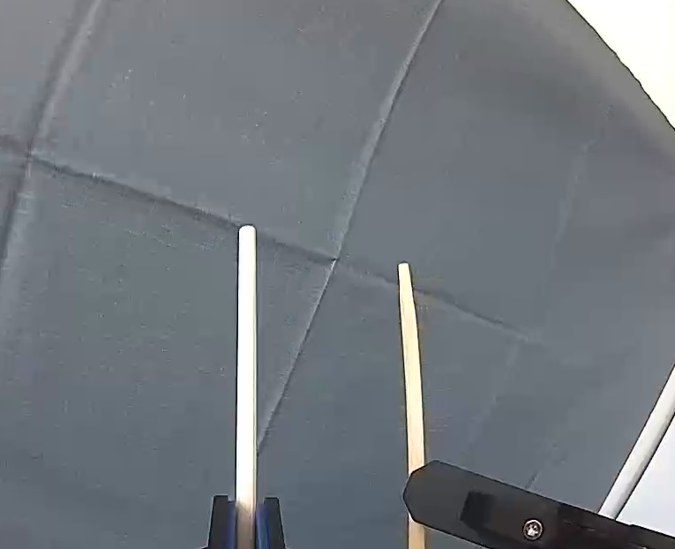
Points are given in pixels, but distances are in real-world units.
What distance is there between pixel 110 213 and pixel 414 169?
0.690 feet

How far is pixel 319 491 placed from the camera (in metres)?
0.426

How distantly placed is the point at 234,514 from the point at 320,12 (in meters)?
0.315

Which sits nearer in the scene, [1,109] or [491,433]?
[1,109]

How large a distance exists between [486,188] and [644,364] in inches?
15.45

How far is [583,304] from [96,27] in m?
0.490

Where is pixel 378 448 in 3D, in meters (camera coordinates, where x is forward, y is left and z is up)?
(0.440, -0.036, -0.144)

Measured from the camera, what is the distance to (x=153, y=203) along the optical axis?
0.306 metres

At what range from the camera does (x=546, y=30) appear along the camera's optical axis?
41.2cm

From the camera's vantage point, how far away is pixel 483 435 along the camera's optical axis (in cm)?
50.0

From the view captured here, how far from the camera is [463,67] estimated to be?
386 millimetres

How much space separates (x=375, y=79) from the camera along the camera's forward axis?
357 mm

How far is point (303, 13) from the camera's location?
1.059 ft

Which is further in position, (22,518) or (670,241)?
(670,241)

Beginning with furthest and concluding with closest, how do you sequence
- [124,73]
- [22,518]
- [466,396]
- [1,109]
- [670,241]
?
[670,241], [466,396], [22,518], [124,73], [1,109]

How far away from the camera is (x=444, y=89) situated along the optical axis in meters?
0.384

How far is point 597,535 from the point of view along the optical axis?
110 mm

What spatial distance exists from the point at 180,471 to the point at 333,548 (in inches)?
7.25

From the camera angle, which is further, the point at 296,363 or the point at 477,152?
the point at 477,152

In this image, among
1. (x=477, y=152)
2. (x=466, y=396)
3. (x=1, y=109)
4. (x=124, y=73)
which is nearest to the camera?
(x=1, y=109)

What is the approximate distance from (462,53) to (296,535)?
1.361 feet

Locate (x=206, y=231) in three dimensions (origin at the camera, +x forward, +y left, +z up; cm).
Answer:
(32.6, 7.9, 2.7)

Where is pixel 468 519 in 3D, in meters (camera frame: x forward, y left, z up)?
(0.138, -0.039, -0.066)
